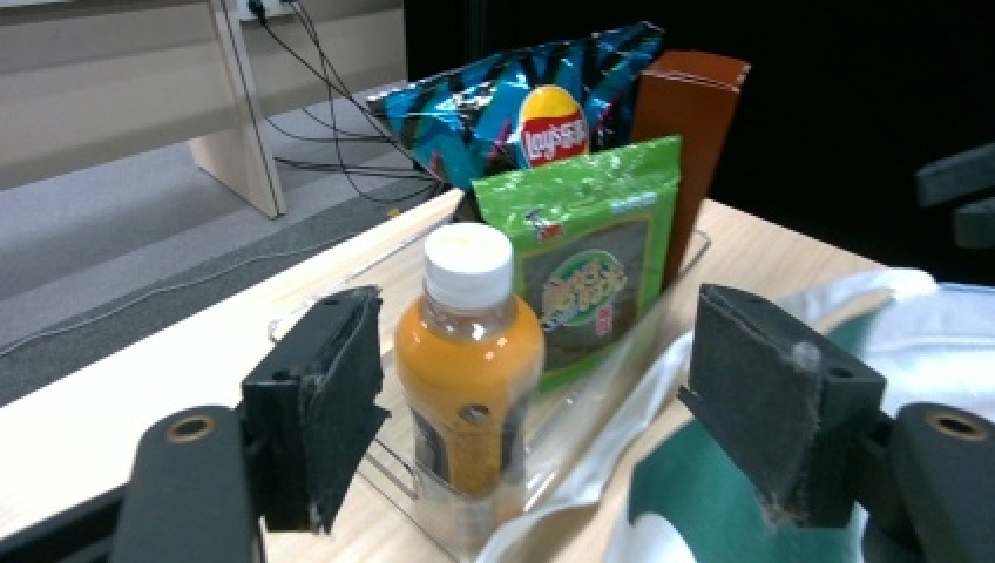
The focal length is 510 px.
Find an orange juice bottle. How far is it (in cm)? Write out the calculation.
Position in the image: (468, 353)
Endpoints: (404, 391), (531, 391)
Size in the image = 531 - 404 = 127 px
Physical size ≈ 4.9 cm
Distance from the camera = focal length * physical size / size in the image = 510 * 4.9 / 127 = 19.7 cm
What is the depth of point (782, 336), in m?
0.08
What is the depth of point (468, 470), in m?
0.21
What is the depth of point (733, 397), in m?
0.09
